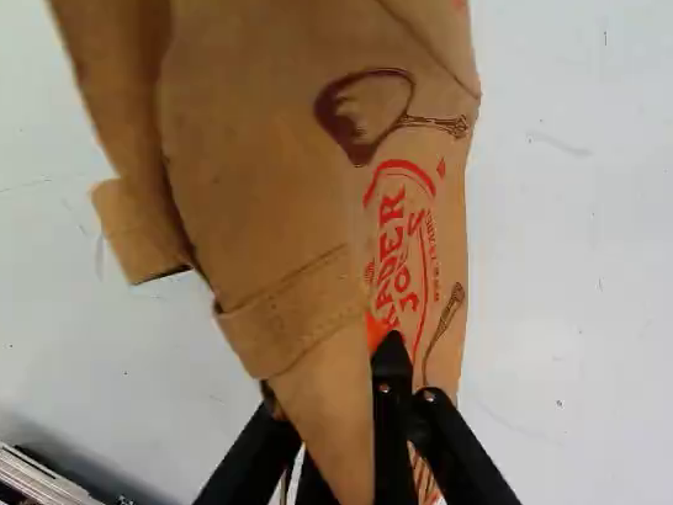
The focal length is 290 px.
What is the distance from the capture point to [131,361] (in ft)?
1.288

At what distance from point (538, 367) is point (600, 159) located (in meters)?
0.302

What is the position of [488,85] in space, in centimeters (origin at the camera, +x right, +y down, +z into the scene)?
(17.7, -19.3, 34.2)

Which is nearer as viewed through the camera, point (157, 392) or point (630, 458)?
point (157, 392)

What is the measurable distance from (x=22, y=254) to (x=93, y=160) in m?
0.146

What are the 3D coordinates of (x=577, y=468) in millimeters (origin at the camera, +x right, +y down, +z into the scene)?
(423, 380, 452)

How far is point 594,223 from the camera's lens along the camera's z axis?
1.227 feet

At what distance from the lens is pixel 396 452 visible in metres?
0.096

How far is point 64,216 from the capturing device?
360mm

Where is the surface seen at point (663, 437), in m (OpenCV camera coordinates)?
(0.592, 0.334, 0.448)

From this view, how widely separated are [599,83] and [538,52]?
90 millimetres

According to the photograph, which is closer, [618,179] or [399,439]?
[399,439]

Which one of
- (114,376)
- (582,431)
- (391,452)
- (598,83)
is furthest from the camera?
(582,431)

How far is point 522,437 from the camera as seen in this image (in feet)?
1.434

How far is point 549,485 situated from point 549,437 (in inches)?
4.32

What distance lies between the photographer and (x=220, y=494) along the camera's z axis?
0.285 ft

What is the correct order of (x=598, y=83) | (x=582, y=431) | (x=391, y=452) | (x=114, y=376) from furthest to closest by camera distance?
(x=582, y=431)
(x=114, y=376)
(x=598, y=83)
(x=391, y=452)

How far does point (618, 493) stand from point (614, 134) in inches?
25.21

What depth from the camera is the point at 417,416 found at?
115mm

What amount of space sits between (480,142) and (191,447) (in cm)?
56.8

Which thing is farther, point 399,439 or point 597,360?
point 597,360

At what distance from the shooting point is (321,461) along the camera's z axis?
9.4cm

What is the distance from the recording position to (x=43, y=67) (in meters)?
0.331
